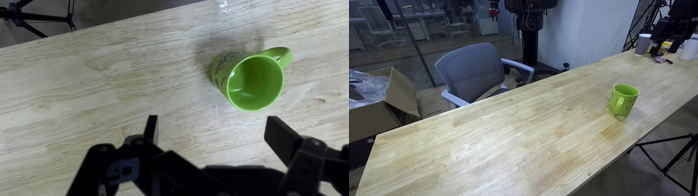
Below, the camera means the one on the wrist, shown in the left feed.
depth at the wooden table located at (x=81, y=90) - 365 mm
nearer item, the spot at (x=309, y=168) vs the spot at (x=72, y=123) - the spot at (x=309, y=168)
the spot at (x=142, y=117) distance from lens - 393 mm
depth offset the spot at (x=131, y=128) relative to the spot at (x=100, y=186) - 315 mm
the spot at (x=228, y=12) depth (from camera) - 342 mm
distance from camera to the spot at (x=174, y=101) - 387 mm
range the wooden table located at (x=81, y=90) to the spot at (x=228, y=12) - 293 mm
